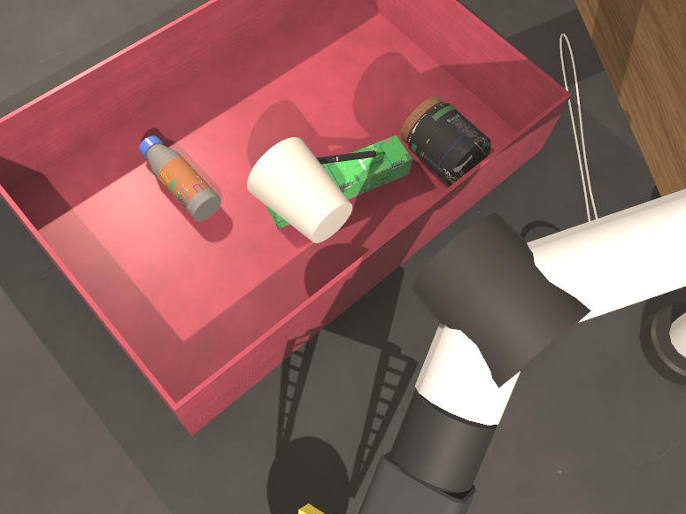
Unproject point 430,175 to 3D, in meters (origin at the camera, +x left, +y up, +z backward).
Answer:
(-0.119, 0.110, -0.926)

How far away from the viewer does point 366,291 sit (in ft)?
2.768

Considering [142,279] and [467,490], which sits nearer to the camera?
[467,490]

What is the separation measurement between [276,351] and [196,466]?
0.152 metres

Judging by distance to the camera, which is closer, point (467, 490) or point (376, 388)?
point (467, 490)

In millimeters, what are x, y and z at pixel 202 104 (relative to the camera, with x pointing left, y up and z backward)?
(195, 211, -952)

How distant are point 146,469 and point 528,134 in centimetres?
59.2

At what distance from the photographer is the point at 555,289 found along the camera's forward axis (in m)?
0.394

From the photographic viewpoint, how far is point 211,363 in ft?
2.603

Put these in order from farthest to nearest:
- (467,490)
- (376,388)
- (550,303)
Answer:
(376,388) → (467,490) → (550,303)

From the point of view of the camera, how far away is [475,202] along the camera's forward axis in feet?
2.984

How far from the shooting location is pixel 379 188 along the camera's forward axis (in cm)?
91.1

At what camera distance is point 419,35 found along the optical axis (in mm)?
1007

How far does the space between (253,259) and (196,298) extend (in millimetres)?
85

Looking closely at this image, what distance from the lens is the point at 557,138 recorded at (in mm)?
970

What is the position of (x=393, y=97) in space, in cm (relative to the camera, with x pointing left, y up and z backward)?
(-7.2, 22.8, -97.9)

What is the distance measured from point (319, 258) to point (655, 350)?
41.6 cm

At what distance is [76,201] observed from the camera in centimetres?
87.4

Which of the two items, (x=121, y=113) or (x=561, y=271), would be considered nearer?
(x=561, y=271)

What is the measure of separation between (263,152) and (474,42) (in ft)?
1.054

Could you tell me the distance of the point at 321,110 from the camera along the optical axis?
3.155ft

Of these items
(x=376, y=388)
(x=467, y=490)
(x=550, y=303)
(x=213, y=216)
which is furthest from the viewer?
(x=213, y=216)

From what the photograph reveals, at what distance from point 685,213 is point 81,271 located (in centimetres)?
67.6
